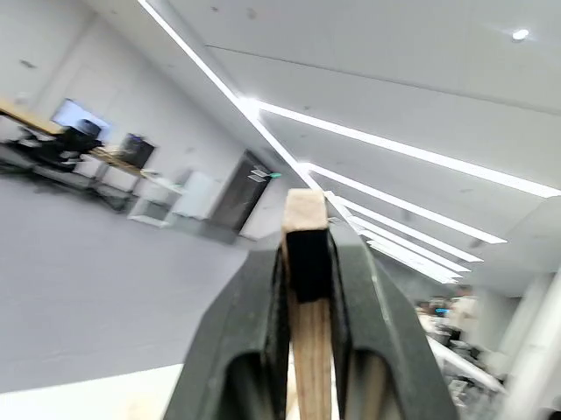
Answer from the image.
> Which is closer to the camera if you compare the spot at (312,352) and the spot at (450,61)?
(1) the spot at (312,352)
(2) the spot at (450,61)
1
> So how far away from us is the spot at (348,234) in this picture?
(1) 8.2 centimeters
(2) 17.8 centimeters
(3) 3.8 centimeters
1
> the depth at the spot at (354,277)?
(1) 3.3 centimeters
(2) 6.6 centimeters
2
